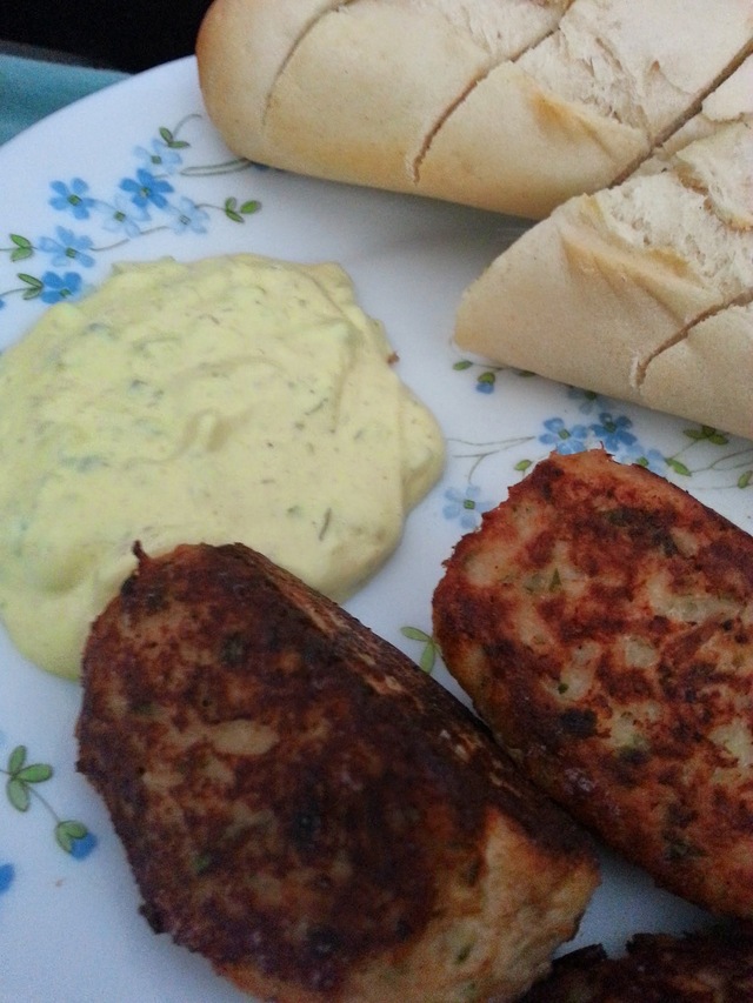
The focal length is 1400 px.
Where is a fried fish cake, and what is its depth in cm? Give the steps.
Location: (317, 795)
Endpoints: (98, 619), (535, 975)
Apparent span = √((535 − 98)² + (975 − 619)²) = 564 px
Physical span ≈ 7.5 cm
Distance from the camera = focal length × physical span ÷ apparent span = 1400 × 7.5 ÷ 564 = 18.6 cm
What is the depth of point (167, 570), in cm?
20.6
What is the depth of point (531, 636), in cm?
21.2
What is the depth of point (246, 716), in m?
0.19
